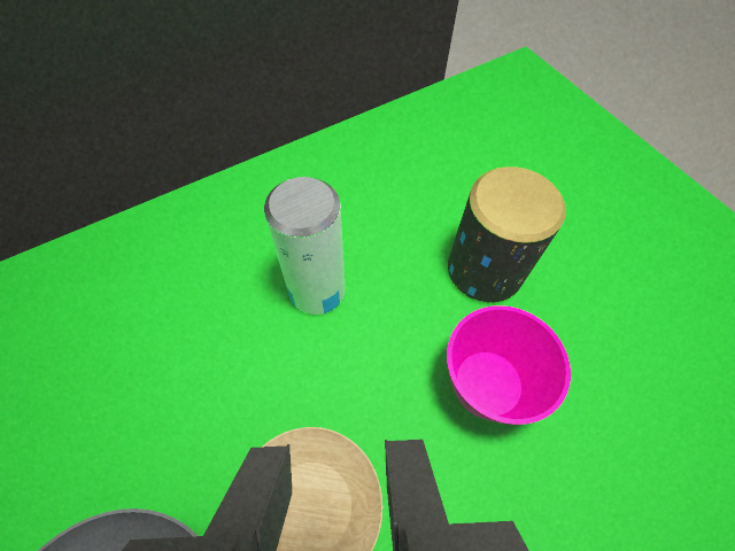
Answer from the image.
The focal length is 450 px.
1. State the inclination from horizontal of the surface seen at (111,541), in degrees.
55 deg
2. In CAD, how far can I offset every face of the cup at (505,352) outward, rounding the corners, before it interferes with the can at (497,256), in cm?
3cm
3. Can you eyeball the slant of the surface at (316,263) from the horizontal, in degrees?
90 deg
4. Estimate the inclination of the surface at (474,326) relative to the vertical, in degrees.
13 deg
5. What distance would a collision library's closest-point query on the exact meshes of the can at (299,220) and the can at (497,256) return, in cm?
10cm
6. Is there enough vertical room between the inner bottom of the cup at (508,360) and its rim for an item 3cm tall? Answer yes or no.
yes
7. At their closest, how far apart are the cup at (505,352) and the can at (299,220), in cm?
10cm
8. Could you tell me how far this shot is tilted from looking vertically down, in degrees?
30 deg
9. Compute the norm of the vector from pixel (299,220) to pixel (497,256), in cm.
16cm
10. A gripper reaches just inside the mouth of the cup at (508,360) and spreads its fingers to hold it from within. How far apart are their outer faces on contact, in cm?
8cm
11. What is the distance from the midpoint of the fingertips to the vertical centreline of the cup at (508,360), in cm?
15cm
